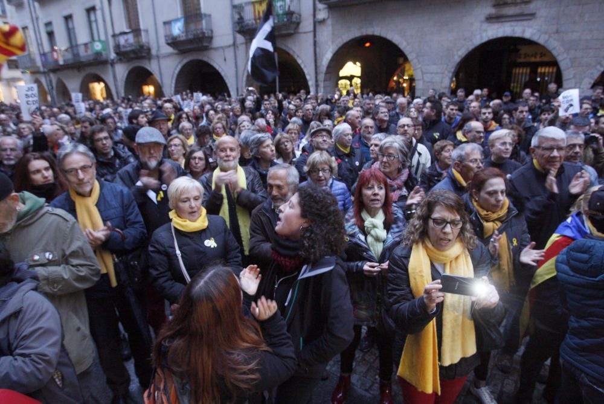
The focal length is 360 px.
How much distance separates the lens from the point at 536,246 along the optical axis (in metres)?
3.45

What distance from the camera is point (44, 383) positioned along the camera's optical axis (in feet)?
5.19

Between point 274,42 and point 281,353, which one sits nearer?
point 281,353

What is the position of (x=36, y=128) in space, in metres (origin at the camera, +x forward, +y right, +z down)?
(6.00, -4.44, -1.23)

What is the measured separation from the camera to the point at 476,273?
2.27m

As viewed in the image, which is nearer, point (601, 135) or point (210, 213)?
point (210, 213)

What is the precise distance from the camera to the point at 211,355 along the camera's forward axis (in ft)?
4.81

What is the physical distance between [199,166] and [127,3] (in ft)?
75.8

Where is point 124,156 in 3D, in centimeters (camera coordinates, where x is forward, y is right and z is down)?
(486, -241, -61)

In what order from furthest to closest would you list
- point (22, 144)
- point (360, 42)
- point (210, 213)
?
point (360, 42)
point (22, 144)
point (210, 213)

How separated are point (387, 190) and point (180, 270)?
169 cm

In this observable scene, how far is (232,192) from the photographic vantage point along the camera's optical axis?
3320mm

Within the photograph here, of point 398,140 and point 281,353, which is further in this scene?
point 398,140

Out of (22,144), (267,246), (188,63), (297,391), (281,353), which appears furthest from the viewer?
(188,63)

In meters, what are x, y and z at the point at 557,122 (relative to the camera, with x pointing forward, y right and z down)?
(6.16, 4.40, -1.37)

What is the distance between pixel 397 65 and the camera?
18.4m

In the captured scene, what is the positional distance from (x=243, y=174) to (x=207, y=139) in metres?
2.72

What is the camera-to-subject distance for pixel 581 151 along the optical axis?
3.69 metres

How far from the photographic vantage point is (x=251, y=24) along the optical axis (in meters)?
16.9

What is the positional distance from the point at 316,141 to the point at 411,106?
3.84 metres

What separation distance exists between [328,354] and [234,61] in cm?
1895

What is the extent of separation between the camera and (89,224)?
270cm

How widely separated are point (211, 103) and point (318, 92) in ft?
17.2
